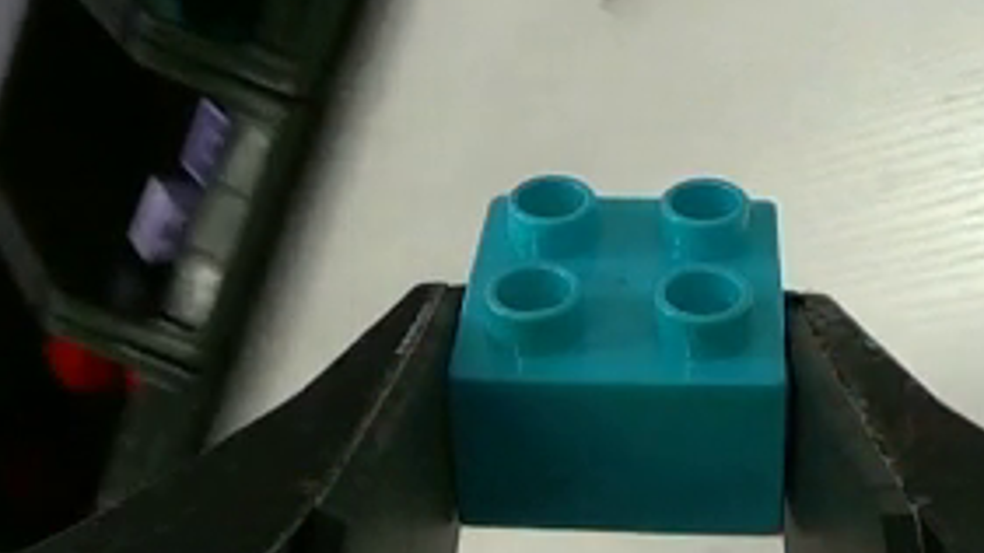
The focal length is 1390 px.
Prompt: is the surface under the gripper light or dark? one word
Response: Light

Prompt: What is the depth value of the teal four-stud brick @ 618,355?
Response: I'd estimate 12.8 cm.

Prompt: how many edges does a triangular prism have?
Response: A triangular prism has nine edges.

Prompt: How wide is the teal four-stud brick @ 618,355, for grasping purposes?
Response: Approximately 3.1 cm.

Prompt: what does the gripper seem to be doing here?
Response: gripping a toy building brick

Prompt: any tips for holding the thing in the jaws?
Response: grip opposite flat sides, keep it level

